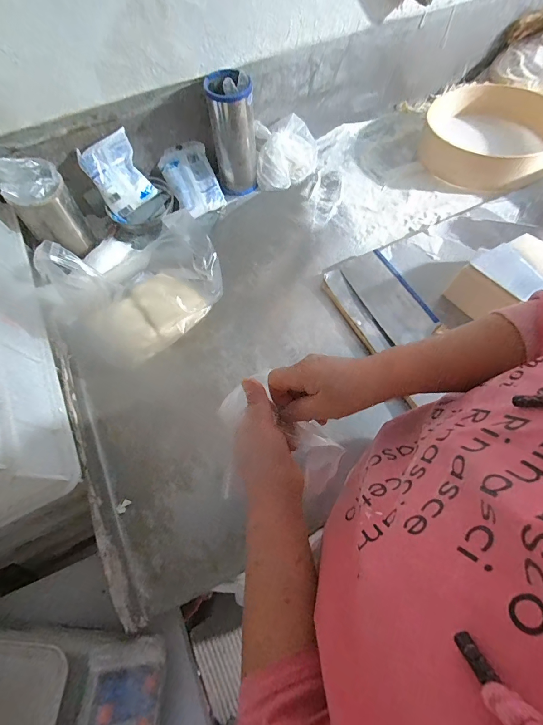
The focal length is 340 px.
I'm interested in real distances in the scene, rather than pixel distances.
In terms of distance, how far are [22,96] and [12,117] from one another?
39 mm

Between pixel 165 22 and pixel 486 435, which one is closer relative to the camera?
pixel 486 435

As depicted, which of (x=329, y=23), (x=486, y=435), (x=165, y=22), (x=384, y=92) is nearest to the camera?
(x=486, y=435)

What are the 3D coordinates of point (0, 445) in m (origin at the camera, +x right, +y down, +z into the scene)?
(-0.281, 0.086, 0.357)

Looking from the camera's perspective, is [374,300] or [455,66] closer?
[374,300]

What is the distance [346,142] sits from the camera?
925mm

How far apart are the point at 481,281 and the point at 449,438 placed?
465mm

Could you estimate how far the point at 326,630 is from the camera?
9.01 inches

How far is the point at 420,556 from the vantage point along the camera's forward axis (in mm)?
194

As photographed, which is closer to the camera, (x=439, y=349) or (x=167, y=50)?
(x=439, y=349)

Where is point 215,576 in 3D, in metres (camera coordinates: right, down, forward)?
(-0.077, 0.295, 0.475)

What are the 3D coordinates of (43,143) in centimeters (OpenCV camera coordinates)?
(-42.3, -40.6, 63.8)

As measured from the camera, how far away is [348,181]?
2.784ft

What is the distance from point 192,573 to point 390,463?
333mm

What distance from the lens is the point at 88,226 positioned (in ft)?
2.459

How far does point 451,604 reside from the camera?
16.4cm

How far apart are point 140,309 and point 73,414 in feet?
0.668

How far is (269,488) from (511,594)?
19.0 centimetres

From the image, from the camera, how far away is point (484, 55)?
985 mm

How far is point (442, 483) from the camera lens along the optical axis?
224 millimetres

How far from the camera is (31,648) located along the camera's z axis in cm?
39.1

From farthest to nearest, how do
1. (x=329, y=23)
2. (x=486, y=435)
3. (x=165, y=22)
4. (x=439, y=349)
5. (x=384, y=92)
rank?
(x=384, y=92) > (x=329, y=23) > (x=165, y=22) > (x=439, y=349) > (x=486, y=435)

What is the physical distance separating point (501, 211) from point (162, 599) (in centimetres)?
100.1
